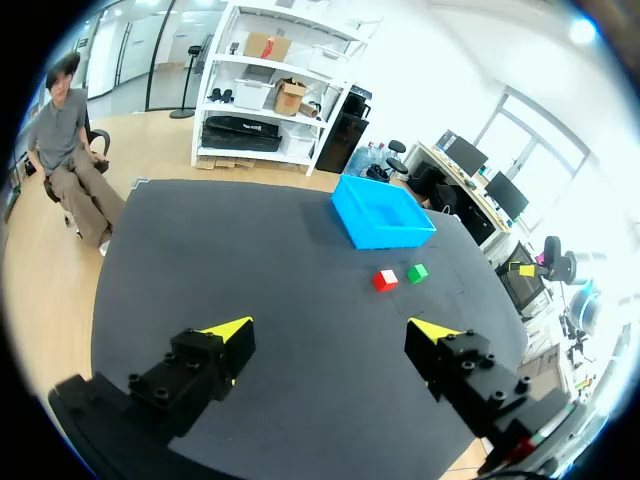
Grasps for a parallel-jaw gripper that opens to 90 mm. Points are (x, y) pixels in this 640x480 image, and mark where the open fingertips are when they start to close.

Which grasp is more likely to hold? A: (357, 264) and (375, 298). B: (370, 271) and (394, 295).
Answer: B

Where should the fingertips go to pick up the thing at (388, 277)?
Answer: [[375, 269], [391, 295]]

